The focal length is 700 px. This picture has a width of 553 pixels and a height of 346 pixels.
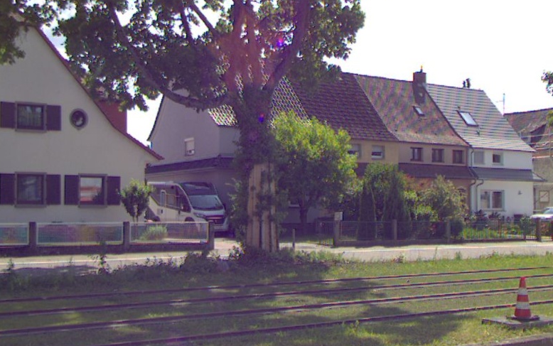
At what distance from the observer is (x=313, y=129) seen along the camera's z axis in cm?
3566

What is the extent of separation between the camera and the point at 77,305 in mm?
10209

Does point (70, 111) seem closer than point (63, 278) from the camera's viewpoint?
No

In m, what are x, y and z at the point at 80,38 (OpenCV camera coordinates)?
(-4.70, -3.08, 16.60)

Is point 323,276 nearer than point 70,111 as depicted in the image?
Yes

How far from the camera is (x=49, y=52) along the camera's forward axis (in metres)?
28.5

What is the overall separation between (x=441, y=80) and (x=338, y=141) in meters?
20.1

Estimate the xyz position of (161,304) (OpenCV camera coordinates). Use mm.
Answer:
(-1761, 1931, 10572)

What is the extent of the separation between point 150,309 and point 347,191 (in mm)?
25991

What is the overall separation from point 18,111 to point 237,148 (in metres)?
20.1

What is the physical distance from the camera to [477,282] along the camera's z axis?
13747 mm

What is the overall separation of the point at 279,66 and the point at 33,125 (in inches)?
541

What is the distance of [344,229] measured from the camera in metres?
36.0

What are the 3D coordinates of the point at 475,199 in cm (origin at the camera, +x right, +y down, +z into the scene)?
(1350, 174, 4849)

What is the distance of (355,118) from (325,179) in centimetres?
985

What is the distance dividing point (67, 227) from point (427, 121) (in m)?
28.4

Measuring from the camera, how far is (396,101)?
159 ft

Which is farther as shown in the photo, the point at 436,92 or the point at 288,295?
the point at 436,92

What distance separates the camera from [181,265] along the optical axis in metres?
15.0

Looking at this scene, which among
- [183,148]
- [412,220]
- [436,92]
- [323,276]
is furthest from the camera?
[436,92]

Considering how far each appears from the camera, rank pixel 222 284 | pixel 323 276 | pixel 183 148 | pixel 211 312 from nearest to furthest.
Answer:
pixel 211 312 → pixel 222 284 → pixel 323 276 → pixel 183 148

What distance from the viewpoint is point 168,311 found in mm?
9599

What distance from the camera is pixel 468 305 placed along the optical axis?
34.3 ft
